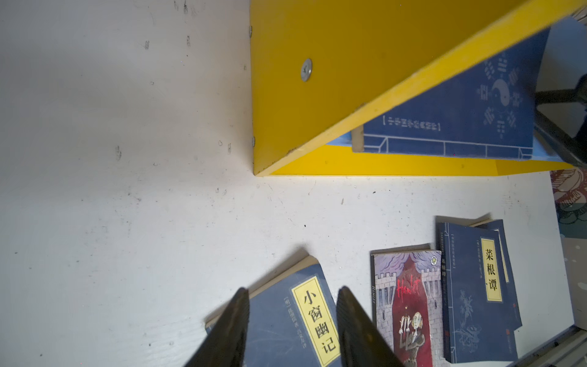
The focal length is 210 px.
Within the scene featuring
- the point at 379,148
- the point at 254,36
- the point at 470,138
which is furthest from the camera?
the point at 254,36

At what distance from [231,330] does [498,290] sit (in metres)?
0.474

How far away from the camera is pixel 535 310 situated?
0.438m

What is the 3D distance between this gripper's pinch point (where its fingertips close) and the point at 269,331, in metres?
0.153

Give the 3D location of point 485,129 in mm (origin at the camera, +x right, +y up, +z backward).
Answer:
(138, 33, -147)

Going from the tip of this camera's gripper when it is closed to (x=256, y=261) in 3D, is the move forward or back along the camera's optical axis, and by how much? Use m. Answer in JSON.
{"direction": "forward", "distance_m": 0.132}

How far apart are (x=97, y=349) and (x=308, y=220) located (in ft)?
0.710

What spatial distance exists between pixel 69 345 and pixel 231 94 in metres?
0.250

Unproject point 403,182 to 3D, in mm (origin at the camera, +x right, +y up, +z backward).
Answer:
(178, -5, -330)

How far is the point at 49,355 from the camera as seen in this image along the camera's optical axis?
0.158 meters

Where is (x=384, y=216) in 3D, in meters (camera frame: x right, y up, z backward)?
(0.137, -0.052, -0.306)

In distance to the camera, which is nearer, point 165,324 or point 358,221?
point 165,324

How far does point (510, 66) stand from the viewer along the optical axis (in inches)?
6.45

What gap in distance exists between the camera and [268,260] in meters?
0.232

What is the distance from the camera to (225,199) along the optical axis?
0.726ft

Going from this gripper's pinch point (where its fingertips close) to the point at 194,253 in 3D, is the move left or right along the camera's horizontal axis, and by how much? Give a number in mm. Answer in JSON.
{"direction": "left", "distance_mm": 96}

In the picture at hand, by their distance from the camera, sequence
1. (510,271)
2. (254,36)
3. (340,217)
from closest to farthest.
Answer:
(254,36), (340,217), (510,271)

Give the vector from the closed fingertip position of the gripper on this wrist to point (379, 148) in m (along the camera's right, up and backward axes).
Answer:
(0.045, 0.065, -0.010)

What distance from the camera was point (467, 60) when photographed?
5.1 cm

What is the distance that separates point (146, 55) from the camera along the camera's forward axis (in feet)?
0.682

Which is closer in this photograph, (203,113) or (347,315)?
(347,315)

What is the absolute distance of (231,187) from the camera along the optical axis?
22.5 centimetres

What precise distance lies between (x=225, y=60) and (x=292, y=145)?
0.170 m

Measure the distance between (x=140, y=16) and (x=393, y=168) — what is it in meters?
0.352

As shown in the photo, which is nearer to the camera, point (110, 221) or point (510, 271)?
point (110, 221)

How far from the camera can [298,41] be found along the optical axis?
124 millimetres

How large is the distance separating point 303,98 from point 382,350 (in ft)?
0.357
